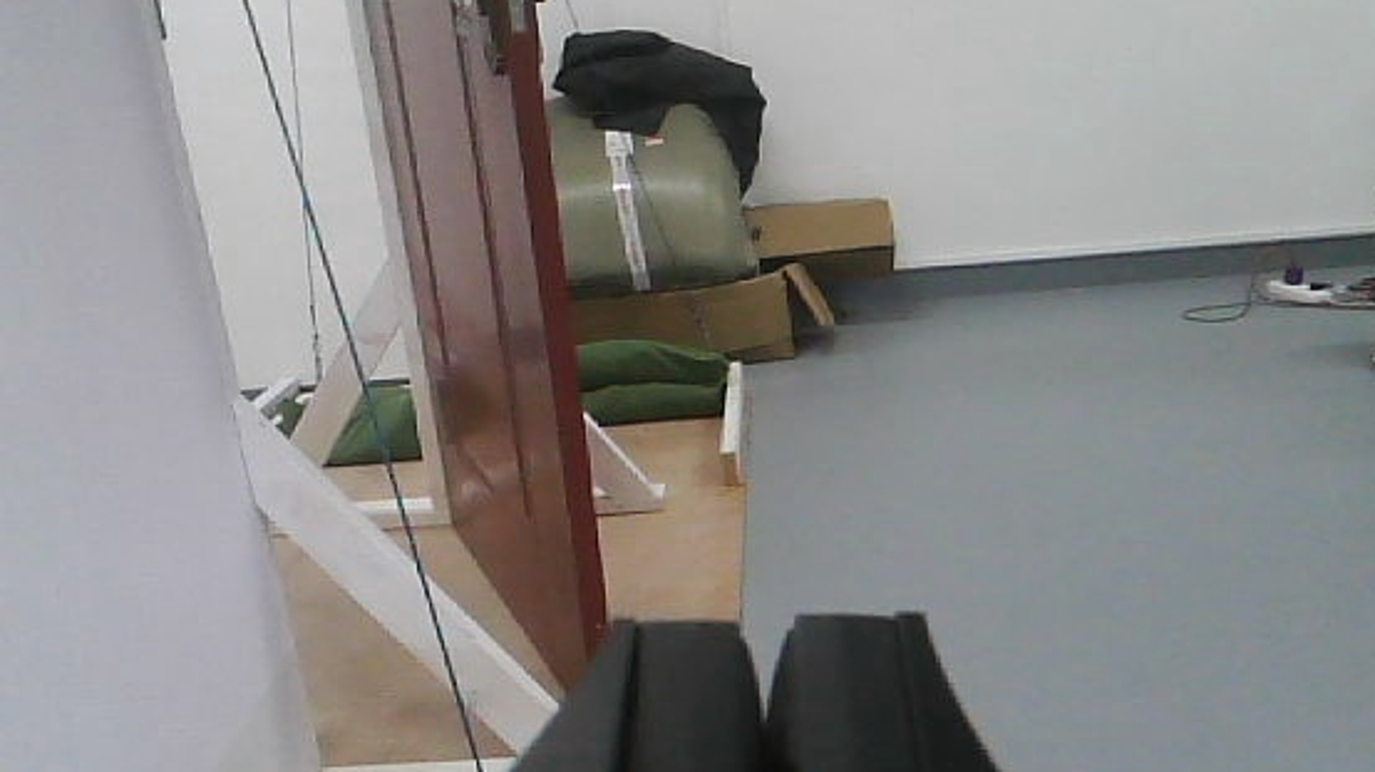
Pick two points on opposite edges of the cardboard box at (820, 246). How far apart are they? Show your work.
True size ≈ 24.1 cm
Edges: (817, 201), (823, 280)
Size in pixels = sqrt((823 - 817)^2 + (280 - 201)^2) = 79 px
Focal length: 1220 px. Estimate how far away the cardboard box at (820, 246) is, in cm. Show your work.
Depth = focal length * true size / size in pixels = 1220 * 24.1 / 79 = 372.2 cm
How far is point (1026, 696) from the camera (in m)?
1.794
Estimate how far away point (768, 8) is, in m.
3.736
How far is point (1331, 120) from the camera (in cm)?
384.2
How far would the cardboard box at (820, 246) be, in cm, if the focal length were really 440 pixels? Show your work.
Depth = focal length * true size / size in pixels = 440 * 24.1 / 79 = 134.2 cm
